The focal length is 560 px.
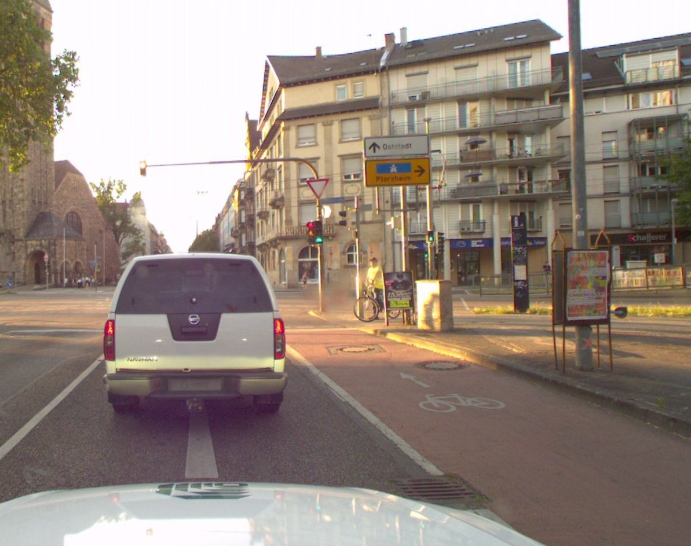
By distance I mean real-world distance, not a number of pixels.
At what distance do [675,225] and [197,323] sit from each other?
5166 centimetres

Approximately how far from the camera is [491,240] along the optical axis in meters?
50.2

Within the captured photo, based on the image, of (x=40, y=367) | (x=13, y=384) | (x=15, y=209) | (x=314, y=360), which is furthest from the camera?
(x=15, y=209)

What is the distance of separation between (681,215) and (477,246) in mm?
13539

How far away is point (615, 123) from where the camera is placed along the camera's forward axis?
52.2 m

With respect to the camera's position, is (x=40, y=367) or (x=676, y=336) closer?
(x=40, y=367)

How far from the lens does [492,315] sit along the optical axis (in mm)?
16548

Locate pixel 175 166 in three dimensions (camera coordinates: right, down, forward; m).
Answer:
(-6.60, -4.06, 20.72)

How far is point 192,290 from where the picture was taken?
5.74 metres

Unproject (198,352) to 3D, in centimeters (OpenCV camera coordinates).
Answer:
(-141, 75, 518)

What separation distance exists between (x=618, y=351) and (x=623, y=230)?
45.6 m

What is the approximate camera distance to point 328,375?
27.7 feet

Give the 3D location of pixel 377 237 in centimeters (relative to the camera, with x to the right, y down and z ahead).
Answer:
(213, -303, 5054)

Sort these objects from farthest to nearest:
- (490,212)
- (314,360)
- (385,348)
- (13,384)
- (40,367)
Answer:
(490,212) > (385,348) > (314,360) > (40,367) > (13,384)

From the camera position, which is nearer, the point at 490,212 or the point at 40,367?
the point at 40,367

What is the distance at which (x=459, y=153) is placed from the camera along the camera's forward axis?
4988 centimetres

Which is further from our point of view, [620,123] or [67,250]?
[67,250]

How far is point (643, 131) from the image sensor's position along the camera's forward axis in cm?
5220

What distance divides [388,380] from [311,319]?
944cm

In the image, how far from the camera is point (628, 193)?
2050 inches

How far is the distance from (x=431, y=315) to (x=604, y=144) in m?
45.0

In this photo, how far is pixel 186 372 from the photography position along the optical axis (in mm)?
5212

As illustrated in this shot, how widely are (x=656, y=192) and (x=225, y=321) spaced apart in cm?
5277
